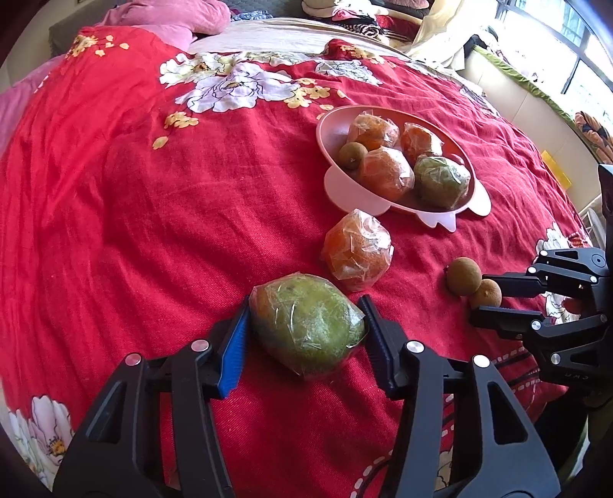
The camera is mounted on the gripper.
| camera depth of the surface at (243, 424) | 7.9cm |
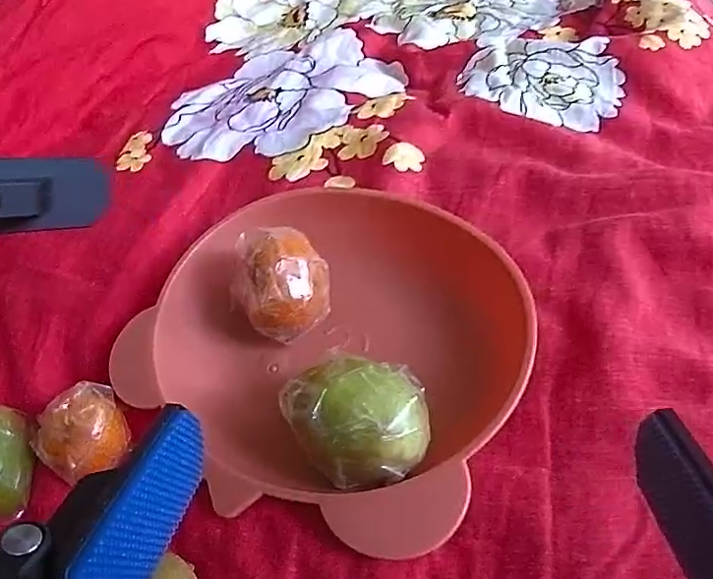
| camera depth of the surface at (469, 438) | 18.8cm |
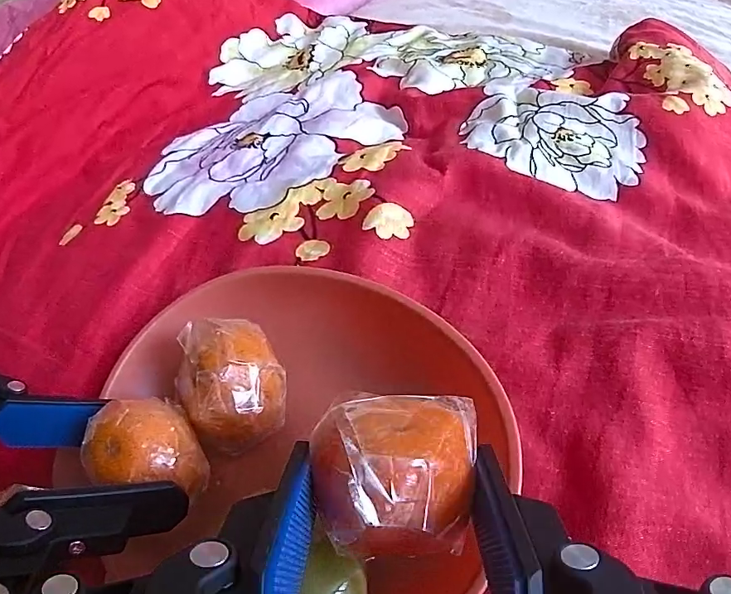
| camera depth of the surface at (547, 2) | 51.8cm |
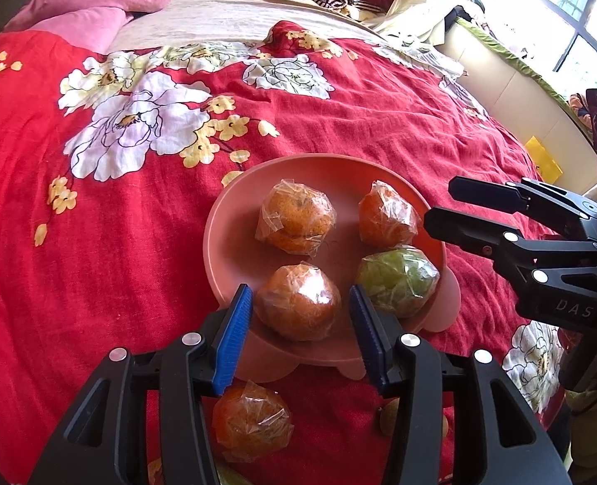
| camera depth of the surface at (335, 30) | 49.8cm |
